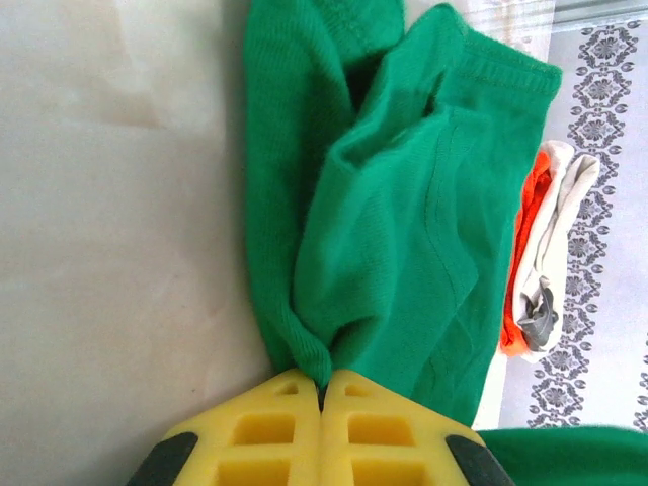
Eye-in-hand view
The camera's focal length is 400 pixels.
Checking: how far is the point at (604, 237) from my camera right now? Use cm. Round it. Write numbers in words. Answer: Fifty-eight centimetres
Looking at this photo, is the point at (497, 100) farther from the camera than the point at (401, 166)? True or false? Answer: True
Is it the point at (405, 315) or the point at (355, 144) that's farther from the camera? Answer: The point at (405, 315)
